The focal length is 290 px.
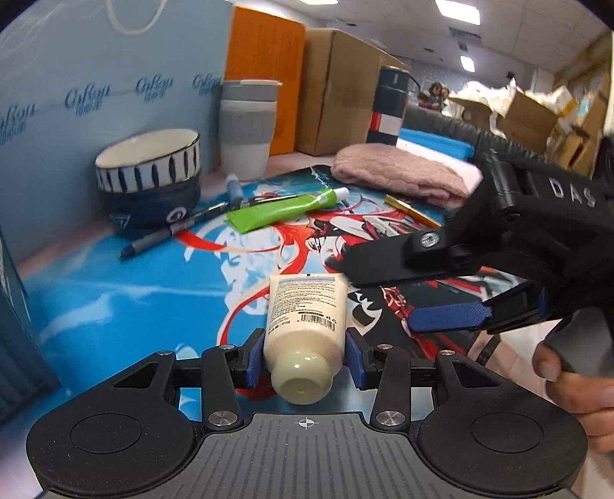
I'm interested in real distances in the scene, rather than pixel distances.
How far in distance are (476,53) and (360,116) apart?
17.417 feet

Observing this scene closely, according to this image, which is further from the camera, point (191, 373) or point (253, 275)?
point (253, 275)

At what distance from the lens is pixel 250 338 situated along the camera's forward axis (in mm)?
122

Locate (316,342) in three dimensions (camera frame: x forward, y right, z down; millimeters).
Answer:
(114, 3, 31)

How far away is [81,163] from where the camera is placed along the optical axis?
0.208m

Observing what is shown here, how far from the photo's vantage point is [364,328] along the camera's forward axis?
7.39 inches

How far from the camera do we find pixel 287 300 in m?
0.133

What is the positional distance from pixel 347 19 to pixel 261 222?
6075 mm

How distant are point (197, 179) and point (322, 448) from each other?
25.5 cm

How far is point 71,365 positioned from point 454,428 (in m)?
0.190

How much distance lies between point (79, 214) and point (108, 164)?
0.089m

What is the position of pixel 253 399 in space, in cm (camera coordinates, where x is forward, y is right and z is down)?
(13.3, -2.8, 6.8)

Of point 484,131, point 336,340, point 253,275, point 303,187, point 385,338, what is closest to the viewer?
point 336,340

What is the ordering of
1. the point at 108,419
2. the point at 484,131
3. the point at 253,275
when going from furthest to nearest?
the point at 484,131 > the point at 253,275 > the point at 108,419

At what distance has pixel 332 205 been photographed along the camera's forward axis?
349 millimetres

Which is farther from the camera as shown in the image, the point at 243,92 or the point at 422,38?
the point at 422,38

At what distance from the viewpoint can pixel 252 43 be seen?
36.0cm

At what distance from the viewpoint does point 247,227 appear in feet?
0.883

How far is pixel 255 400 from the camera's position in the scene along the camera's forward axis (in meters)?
0.133

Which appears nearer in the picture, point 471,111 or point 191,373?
point 191,373

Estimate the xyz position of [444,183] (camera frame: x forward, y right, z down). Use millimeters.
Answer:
(398, 212, -127)

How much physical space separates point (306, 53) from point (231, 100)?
0.854 feet

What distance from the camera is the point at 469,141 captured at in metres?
1.265
